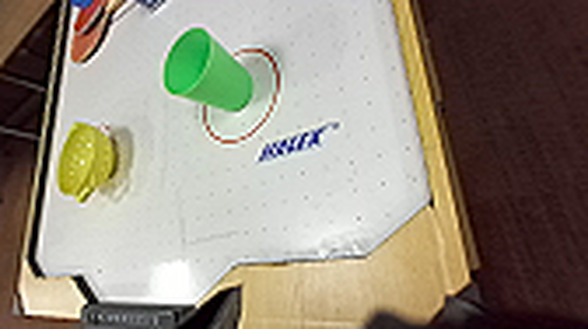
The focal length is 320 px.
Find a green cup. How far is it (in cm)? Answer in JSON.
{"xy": [208, 71], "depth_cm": 31.6}
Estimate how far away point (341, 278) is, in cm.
26.7
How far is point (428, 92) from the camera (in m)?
0.250
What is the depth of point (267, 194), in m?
0.336
